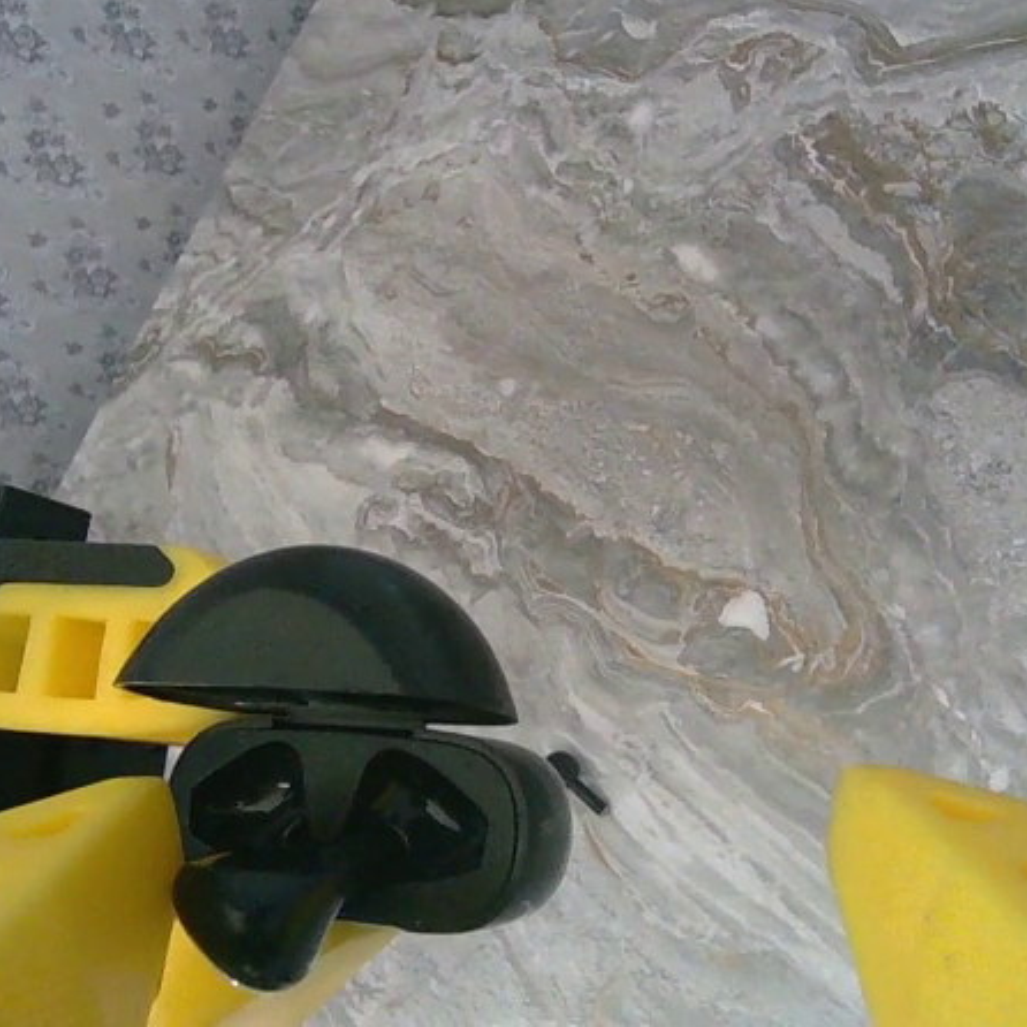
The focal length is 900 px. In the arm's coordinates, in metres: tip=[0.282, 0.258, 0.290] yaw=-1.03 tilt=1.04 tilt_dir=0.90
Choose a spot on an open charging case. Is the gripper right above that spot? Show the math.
Open charging case: pixel (367, 807)
Spot straight below the gripper: (521, 819)
Offset right in the image ≈ -0.017 m
Offset up in the image ≈ 0.002 m
Image right, in the arm's axes = (cos(yaw), sin(yaw)) = (cos(-1.03), sin(-1.03)) = (0.515, -0.857)
Image up, in the arm's axes = (-sin(yaw), cos(yaw)) = (0.857, 0.515)
Move = offset right · image right + offset up · image up = -0.017 · (0.515, -0.857) + 0.002 · (0.857, 0.515) = (-0.007, 0.016) m
Target = tip + move = (0.282, 0.258) + (-0.007, 0.016) = (0.275, 0.274) m
Distance to move = √((-0.007)² + 0.016²) = 0.017 m
Lined up (within 0.02 m)? 0.017 < 0.02, so yes
